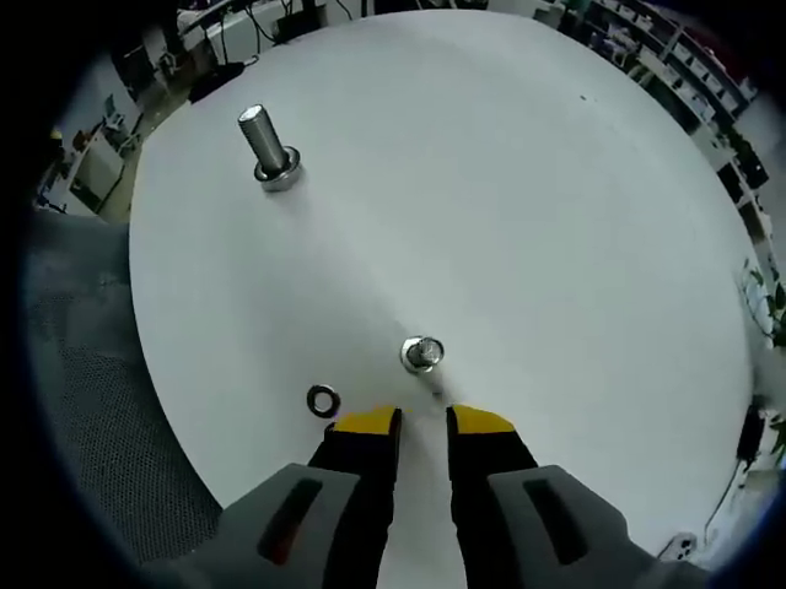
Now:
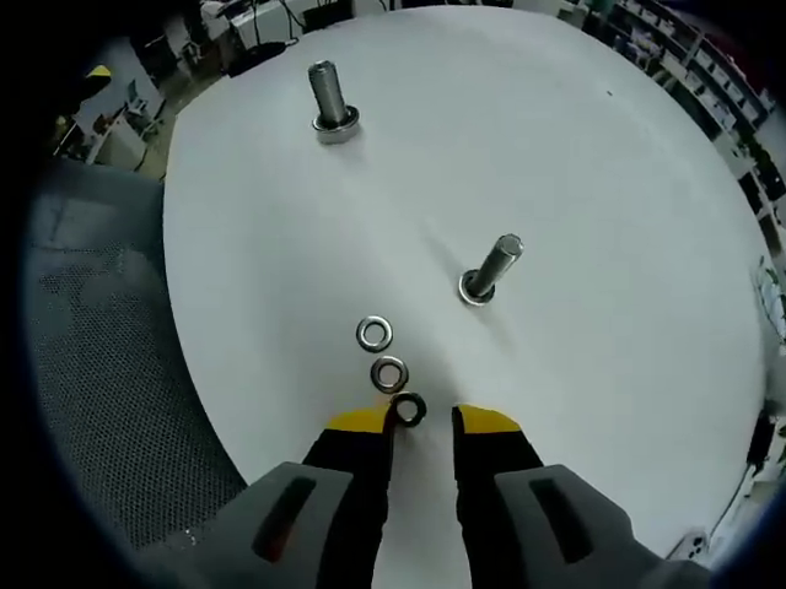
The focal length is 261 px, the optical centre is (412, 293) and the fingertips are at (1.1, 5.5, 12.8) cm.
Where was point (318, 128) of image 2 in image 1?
[260, 177]
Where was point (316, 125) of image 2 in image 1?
[258, 174]
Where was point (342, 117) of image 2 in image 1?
[282, 162]
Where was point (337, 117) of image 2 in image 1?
[277, 163]
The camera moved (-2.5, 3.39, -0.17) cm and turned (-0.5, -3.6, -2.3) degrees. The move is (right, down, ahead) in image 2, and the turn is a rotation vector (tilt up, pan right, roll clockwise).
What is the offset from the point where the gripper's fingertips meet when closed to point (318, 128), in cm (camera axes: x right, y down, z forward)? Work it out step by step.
In image 1: (260, 177)
Lens distortion: too large to triangulate
Depth ≈ 15.7 cm
Right of the camera ≈ -7.0 cm
Down from the camera ≈ -12.4 cm
Offset = (right, down, depth) - fingertips = (-7.0, -12.4, 15.7) - (1.1, 5.5, 12.8) = (-8.1, -17.9, 2.9) cm
Between the fingers? no
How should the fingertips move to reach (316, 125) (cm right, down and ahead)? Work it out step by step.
In image 1: (258, 174)
Lens distortion: too large to triangulate
Depth ≈ 15.8 cm
Right of the camera ≈ -7.3 cm
Down from the camera ≈ -12.8 cm
Offset = (right, down, depth) - fingertips = (-7.3, -12.8, 15.8) - (1.1, 5.5, 12.8) = (-8.4, -18.3, 3.0) cm
Between the fingers? no
